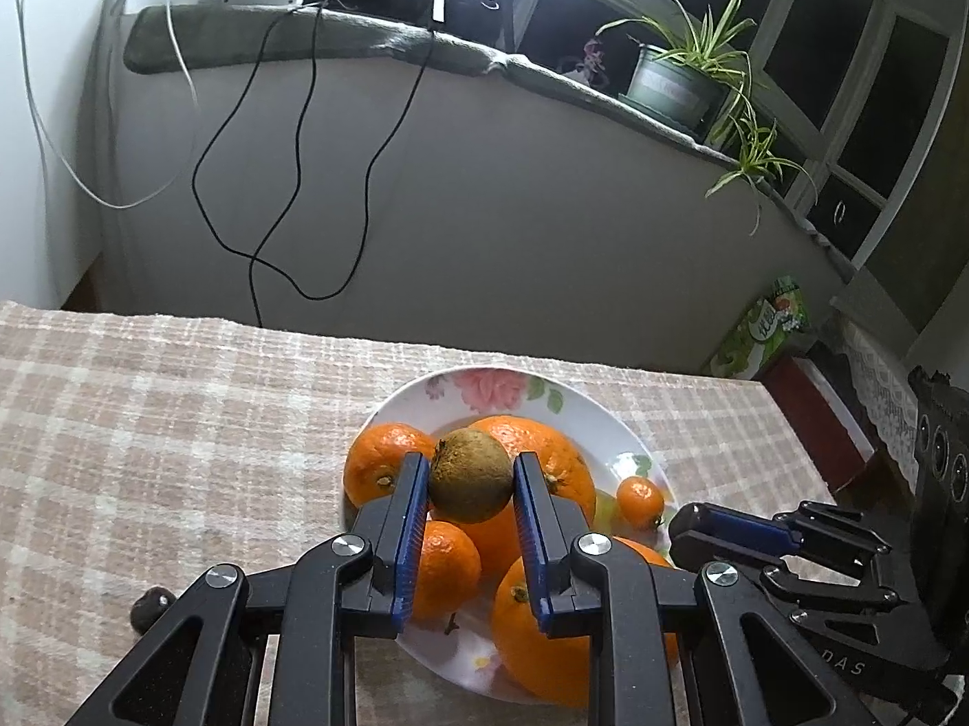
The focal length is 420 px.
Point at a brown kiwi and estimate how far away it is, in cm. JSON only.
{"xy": [470, 474], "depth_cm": 11.1}
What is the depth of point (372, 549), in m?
0.080
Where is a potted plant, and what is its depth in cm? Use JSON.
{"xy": [676, 78], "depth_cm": 47.4}
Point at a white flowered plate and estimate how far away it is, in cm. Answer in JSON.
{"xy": [624, 443], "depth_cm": 23.8}
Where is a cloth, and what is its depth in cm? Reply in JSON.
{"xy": [136, 422], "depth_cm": 16.9}
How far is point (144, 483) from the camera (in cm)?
15.1
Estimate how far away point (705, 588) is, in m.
0.062
